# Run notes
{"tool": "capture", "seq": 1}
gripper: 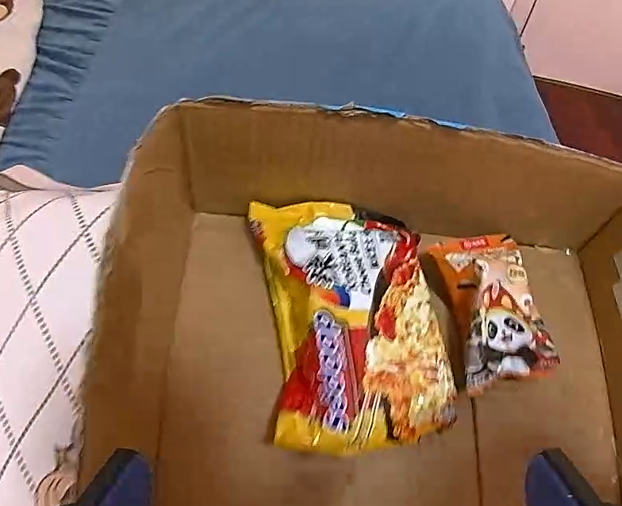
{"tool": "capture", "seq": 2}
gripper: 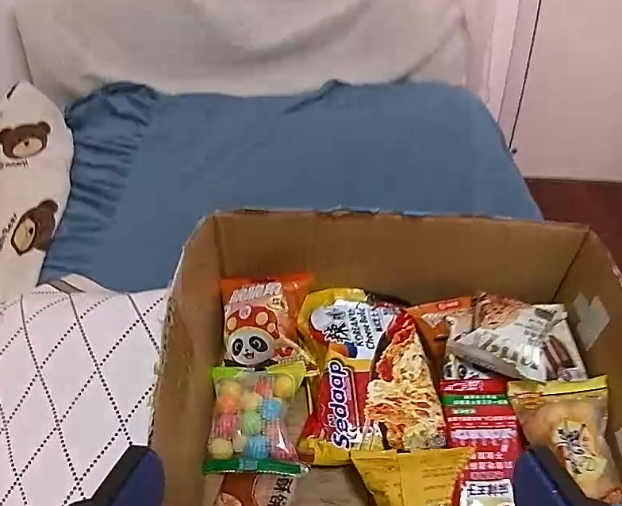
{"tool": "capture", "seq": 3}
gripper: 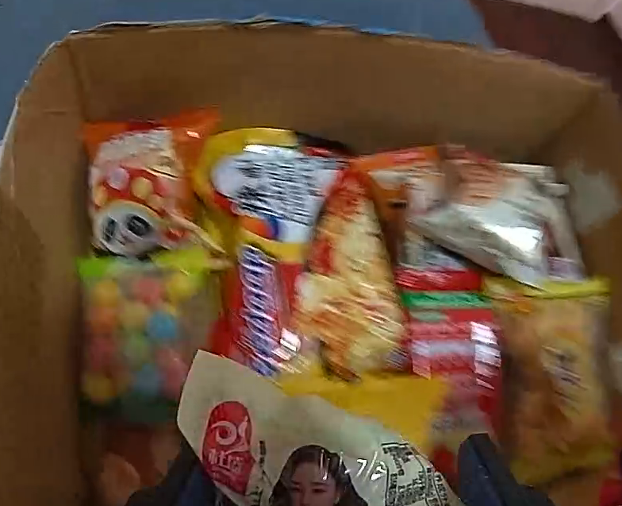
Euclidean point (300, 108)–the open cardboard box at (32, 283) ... 180 millimetres
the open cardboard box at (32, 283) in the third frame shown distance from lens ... 192 millimetres
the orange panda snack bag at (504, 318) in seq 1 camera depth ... 301 millimetres
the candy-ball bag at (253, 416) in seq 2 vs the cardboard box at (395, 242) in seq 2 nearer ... the candy-ball bag
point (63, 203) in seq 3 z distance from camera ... 231 millimetres
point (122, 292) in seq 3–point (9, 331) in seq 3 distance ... 79 millimetres
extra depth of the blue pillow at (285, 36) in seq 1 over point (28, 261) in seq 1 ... 713 millimetres
